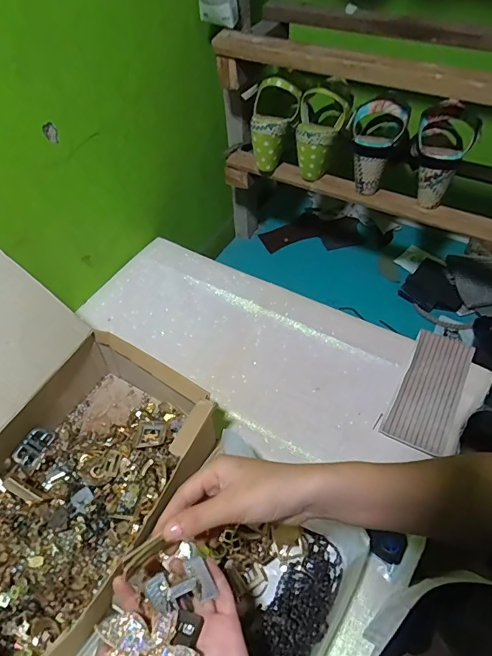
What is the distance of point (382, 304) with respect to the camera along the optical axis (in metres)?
0.871

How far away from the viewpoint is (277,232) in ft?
3.326

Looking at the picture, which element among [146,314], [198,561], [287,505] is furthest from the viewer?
[146,314]

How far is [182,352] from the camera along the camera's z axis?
66.9 cm

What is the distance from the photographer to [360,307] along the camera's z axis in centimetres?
87.3

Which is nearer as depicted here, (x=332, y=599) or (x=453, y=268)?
(x=332, y=599)

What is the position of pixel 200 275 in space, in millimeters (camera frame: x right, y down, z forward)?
(-79, -91, 751)

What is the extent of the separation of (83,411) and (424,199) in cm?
59.2

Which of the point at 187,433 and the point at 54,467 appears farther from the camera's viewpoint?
the point at 54,467

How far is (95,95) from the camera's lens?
1.968ft

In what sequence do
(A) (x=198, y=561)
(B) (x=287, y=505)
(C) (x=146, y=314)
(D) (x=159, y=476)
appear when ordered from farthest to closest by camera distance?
(C) (x=146, y=314) > (D) (x=159, y=476) > (A) (x=198, y=561) > (B) (x=287, y=505)

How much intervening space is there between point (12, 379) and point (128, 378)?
166 millimetres

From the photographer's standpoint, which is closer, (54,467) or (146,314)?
(54,467)

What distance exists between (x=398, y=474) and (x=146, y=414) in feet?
1.183

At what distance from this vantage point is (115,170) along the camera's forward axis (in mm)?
686

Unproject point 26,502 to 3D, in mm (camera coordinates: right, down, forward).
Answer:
(-264, 210, 521)

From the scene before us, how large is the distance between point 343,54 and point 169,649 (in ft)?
2.257

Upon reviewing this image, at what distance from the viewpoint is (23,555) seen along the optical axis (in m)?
0.478

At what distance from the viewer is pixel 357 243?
3.207ft

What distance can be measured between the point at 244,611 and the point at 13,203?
54.9 centimetres

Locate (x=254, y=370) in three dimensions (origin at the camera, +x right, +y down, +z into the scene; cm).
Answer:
(1.3, 6.4, 64.7)

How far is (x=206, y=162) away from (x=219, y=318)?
0.408m

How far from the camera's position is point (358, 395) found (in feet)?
1.997
